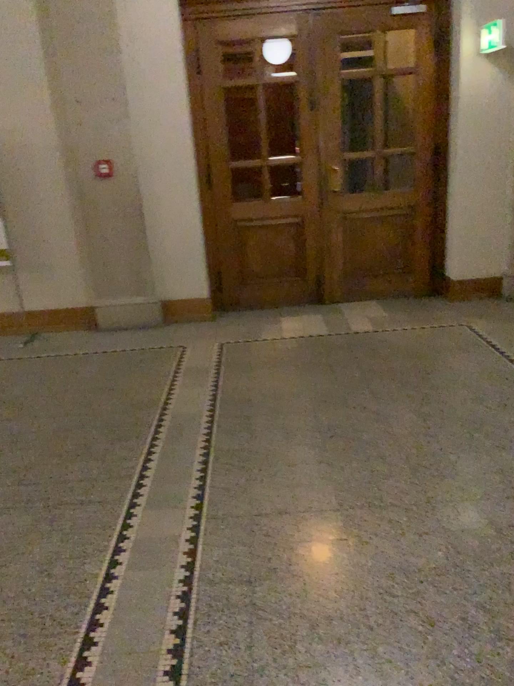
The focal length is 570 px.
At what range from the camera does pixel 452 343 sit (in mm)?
4422

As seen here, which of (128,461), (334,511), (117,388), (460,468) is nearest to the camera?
(334,511)

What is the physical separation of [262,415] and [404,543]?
1.38m

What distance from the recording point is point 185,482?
9.33ft

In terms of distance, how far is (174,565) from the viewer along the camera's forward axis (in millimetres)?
2270

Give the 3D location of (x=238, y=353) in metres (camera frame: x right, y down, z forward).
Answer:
(-0.14, 0.15, 4.60)

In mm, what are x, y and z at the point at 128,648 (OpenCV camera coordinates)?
(-424, 1040, 1898)

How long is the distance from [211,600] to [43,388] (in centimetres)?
261

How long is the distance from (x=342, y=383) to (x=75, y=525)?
200 cm

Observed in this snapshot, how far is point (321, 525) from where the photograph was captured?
2441 millimetres

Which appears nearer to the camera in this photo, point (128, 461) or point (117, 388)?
point (128, 461)

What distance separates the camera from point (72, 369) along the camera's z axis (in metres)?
4.51

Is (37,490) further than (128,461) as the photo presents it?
No

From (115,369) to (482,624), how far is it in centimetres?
322

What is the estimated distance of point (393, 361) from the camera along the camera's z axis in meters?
4.17

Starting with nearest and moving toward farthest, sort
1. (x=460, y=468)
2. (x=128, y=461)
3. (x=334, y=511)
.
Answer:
(x=334, y=511), (x=460, y=468), (x=128, y=461)

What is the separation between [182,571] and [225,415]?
1.37 meters

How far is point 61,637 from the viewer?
6.44 feet

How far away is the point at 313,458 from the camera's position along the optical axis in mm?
2980

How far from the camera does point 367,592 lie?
2.05m

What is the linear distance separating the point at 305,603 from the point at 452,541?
671mm

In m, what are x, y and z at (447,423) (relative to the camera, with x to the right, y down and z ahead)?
(1.09, 0.50, 3.24)

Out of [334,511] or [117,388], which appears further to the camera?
[117,388]
